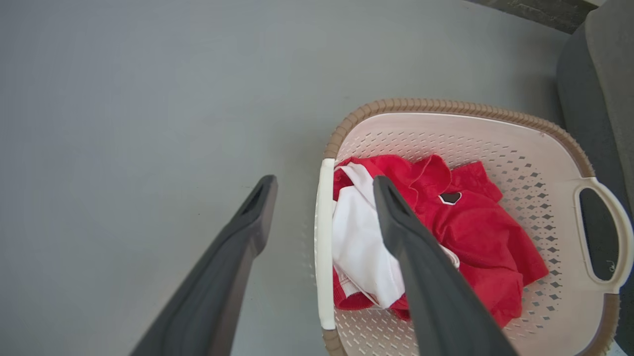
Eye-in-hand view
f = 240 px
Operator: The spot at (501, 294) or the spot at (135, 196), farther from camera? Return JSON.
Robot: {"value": "spot at (135, 196)"}
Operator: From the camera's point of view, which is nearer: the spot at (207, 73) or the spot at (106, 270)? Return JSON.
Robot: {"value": "spot at (106, 270)"}
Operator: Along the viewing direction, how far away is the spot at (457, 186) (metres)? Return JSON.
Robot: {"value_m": 0.30}
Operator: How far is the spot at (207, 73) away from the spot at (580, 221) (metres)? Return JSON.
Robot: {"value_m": 0.46}
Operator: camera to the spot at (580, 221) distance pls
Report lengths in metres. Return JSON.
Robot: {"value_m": 0.23}
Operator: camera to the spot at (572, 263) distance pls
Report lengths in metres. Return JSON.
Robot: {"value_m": 0.23}
